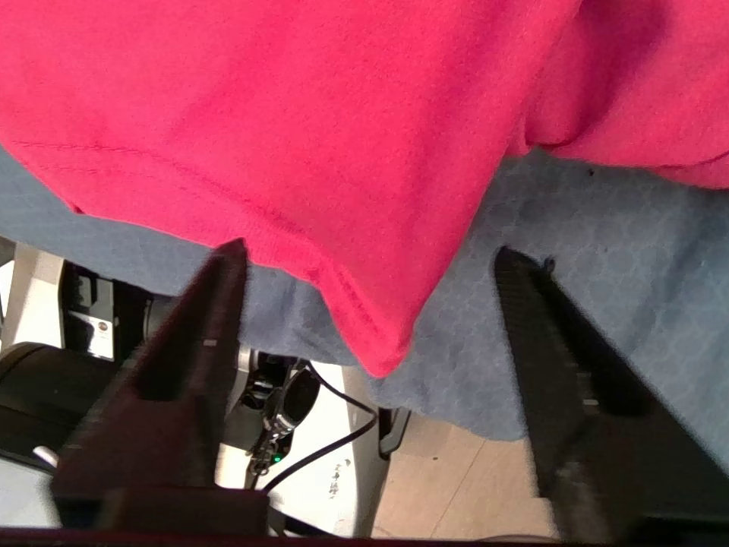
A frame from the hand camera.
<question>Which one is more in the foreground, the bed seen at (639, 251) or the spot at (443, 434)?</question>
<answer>The bed seen at (639, 251).</answer>
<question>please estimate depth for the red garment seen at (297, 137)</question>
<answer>Around 11.0 centimetres.</answer>
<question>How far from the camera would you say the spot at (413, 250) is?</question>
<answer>Around 11.8 centimetres.</answer>
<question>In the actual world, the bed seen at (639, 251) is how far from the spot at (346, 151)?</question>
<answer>Around 8.2 centimetres.</answer>
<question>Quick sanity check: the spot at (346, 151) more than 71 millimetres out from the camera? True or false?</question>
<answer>True.</answer>
